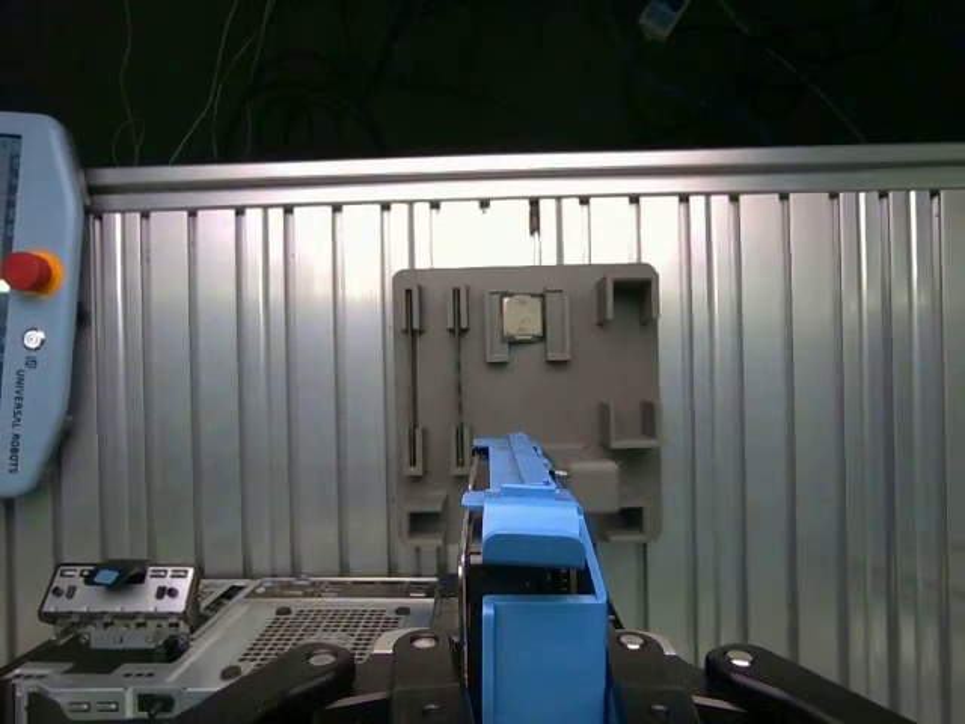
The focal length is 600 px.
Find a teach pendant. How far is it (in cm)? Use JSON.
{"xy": [30, 302], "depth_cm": 45.1}
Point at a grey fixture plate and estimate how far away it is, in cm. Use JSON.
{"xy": [528, 400], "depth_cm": 46.9}
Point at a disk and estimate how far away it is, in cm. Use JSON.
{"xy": [528, 589], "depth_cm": 10.7}
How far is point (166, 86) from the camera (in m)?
1.338
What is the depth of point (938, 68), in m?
1.297
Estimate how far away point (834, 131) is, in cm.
130.5
